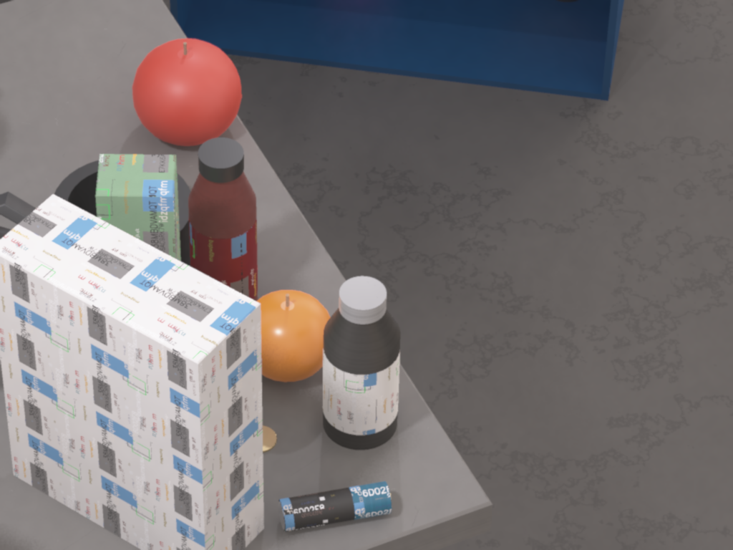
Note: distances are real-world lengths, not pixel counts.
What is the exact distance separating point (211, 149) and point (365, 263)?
1.276m

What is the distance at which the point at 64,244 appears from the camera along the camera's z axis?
5.496ft

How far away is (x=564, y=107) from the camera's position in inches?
129.74

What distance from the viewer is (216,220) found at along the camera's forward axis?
1.846m

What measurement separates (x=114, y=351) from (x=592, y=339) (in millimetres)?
1429

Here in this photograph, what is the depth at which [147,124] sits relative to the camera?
201.7 centimetres

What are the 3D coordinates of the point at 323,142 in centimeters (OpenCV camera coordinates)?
(-4.9, -15.4, 324.5)

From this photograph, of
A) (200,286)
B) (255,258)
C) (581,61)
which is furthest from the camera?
(581,61)

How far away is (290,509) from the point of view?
1.776m

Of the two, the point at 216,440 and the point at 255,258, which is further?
the point at 255,258

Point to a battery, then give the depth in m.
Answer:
[335, 506], 1.780 m

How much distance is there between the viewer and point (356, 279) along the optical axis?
177.8cm

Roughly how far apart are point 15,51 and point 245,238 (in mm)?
343

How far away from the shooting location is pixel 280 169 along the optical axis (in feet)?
10.537

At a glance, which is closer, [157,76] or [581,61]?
[157,76]

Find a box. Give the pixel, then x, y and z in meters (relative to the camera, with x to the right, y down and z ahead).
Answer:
(131, 384), at (-0.140, 0.065, 1.665)

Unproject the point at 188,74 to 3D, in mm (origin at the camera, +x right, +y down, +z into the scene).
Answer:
(-127, -142, 1994)

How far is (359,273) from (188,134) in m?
1.098

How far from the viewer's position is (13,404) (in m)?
1.763
